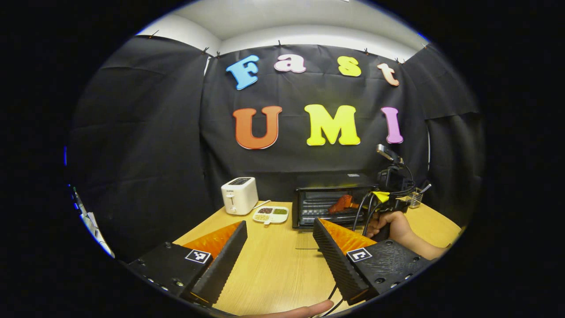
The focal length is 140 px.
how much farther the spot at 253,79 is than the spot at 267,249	44.0 centimetres
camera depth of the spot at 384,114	69.7 centimetres
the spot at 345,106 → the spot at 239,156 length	74.0 centimetres
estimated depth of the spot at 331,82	76.2 centimetres
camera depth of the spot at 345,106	75.1 centimetres
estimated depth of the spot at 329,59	73.7 centimetres
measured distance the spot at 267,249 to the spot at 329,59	129.2 centimetres
